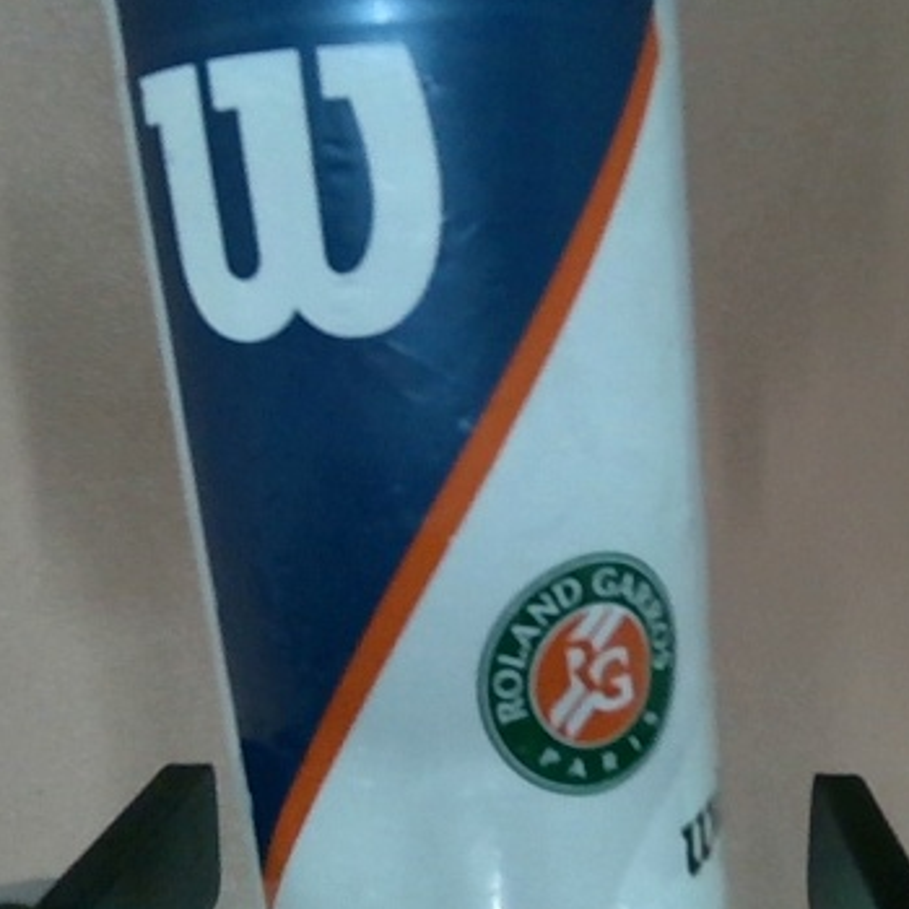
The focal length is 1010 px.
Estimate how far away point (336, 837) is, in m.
0.125
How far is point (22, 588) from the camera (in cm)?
17.8
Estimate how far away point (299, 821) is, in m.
0.127
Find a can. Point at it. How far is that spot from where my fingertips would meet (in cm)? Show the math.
Where the fingertips would meet: at (516, 830), depth ≈ 16.4 cm
Can: at (401, 55), depth ≈ 10.3 cm
Ahead = object depth - fingertip depth = 10.3 - 16.4 = -6.1 cm
Right of the fingertips ≈ -0.8 cm
Down from the fingertips ≈ -10.3 cm
Distance = √(ahead² + right² + down²) = √((-6.1)² + (-0.8)² + (-10.3)²) = 12.0 cm
